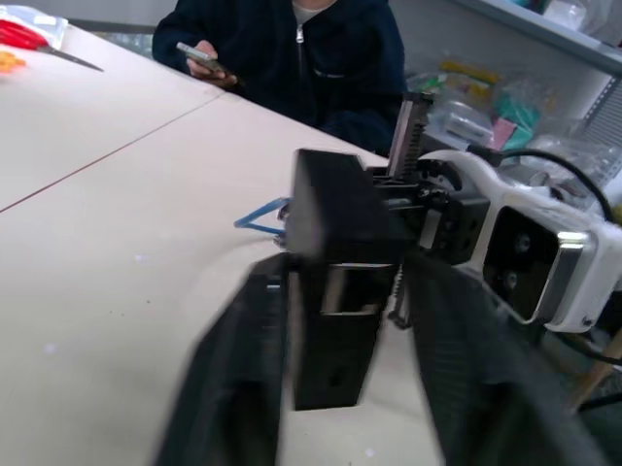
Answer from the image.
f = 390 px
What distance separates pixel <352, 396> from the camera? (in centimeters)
Around 11.2 centimeters
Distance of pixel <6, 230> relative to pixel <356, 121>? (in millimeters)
Around 719 millimeters
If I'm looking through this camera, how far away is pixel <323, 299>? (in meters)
Around 0.093 meters
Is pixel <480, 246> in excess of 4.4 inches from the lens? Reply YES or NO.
YES
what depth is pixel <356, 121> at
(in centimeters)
Around 85.6 centimeters
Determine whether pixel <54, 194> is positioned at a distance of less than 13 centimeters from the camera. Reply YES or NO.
NO
